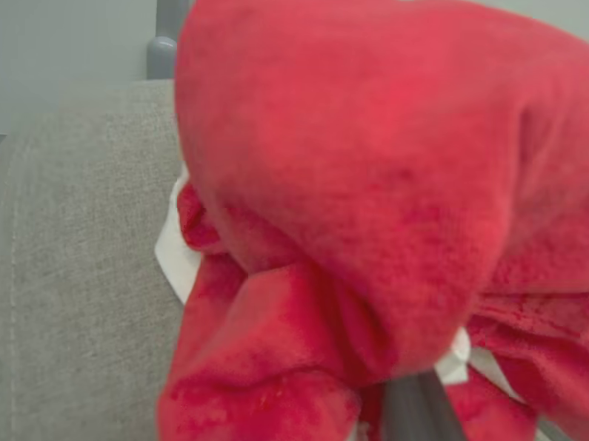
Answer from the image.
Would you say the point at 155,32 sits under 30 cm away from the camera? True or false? false
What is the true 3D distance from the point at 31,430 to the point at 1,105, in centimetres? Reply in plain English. distance from the point at 31,430 to the point at 1,105 is roughly 47.9 cm
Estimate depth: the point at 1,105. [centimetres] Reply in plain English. From the lens, the point at 1,105 is about 47.0 cm away.
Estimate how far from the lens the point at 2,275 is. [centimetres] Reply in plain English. The depth of the point at 2,275 is 16.1 cm.
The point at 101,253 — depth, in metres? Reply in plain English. From where the picture was taken, the point at 101,253 is about 0.155 m away.
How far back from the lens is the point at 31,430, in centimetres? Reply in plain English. Relative to the camera, the point at 31,430 sits at a depth of 12.2 cm.
